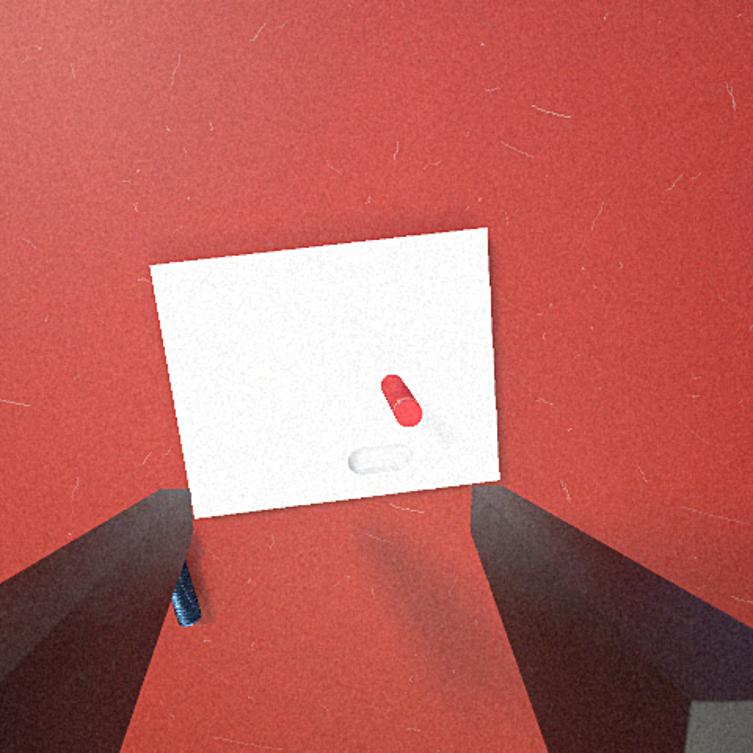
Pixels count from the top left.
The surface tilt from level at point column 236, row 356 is 0 degrees.
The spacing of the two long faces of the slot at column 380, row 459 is 1 cm.
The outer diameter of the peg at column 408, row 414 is 1 cm.
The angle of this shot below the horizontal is 75 degrees.
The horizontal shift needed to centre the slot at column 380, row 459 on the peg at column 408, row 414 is 3 cm.
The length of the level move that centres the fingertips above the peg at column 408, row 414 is 3 cm.
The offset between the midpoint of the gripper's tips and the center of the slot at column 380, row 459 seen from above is 3 cm.
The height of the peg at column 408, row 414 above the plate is 4 cm.
